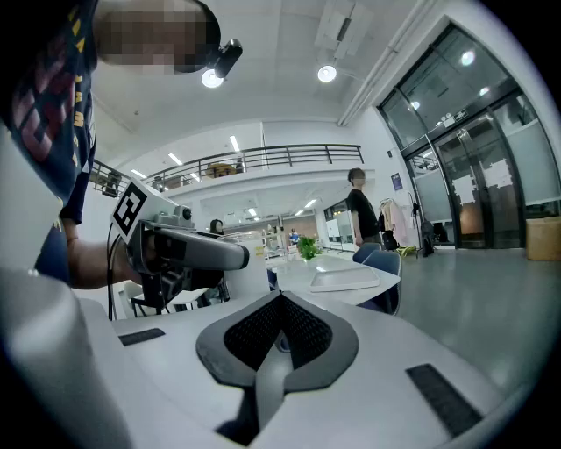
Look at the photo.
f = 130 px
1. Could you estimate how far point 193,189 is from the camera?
Estimated at 2.91 meters.
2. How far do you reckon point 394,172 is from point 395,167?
Roughly 0.16 meters in a straight line.
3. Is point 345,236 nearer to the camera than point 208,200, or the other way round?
Going with point 208,200.
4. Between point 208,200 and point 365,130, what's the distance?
I get 5.40 meters.
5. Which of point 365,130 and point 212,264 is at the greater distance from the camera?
Point 365,130.
